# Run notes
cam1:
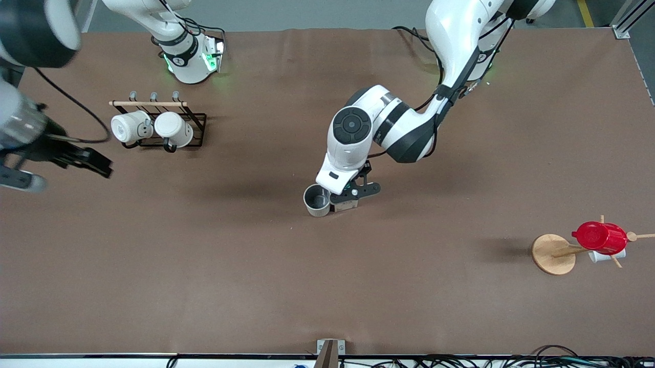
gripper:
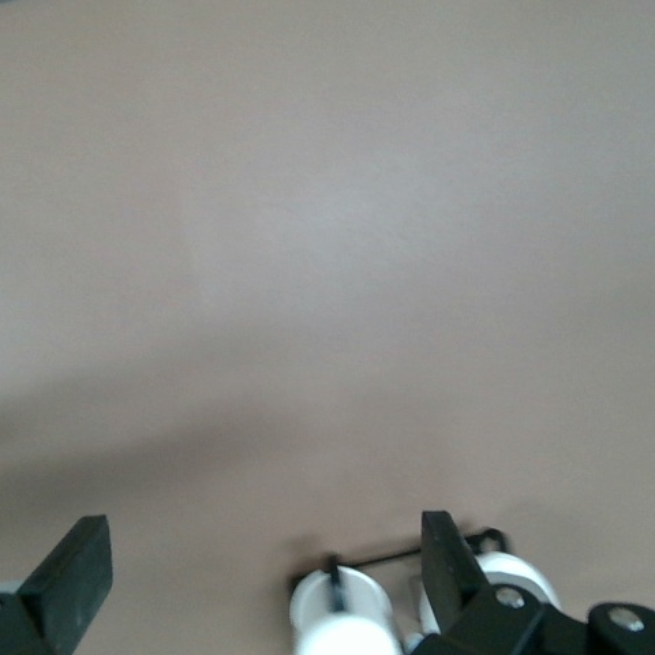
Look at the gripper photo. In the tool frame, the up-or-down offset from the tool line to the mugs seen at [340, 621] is 8.8 inches down.
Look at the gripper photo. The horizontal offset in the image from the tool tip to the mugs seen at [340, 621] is 1.8 inches to the right.
